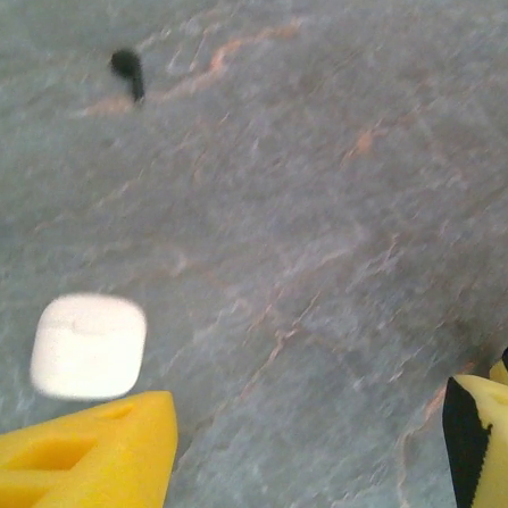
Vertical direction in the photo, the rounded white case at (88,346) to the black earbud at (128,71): up.
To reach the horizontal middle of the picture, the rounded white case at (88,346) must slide right.
